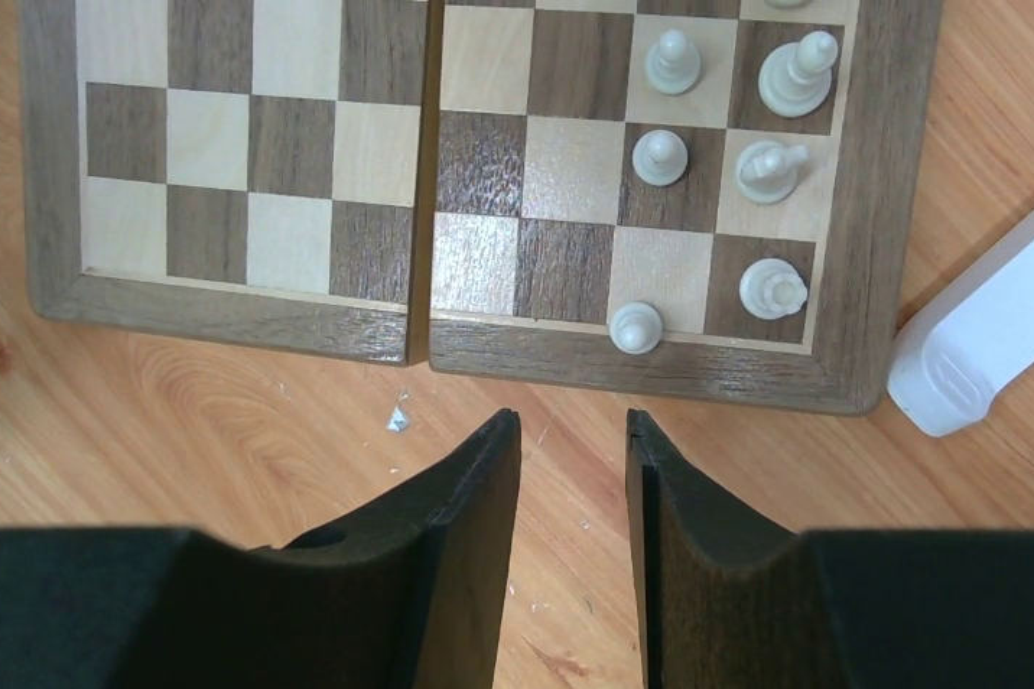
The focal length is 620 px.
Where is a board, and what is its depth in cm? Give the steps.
Position in the image: (565, 241)
Endpoints: (437, 186), (910, 207)
Apparent span = √((910 - 437)² + (207 - 186)²) = 473 px
Actual span ≈ 14.2 cm
Distance = focal length × actual span / apparent span = 620 × 14.2 / 473 = 18.6 cm
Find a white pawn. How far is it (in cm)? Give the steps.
Position in the image: (659, 152)
Endpoints: (633, 158), (688, 158)
Apparent span = 688 - 633 = 55 px
Actual span ≈ 1.6 cm
Distance = focal length × actual span / apparent span = 620 × 1.6 / 55 = 18.0 cm
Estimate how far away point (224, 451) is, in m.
0.25
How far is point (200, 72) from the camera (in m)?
0.20
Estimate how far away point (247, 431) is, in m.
0.24
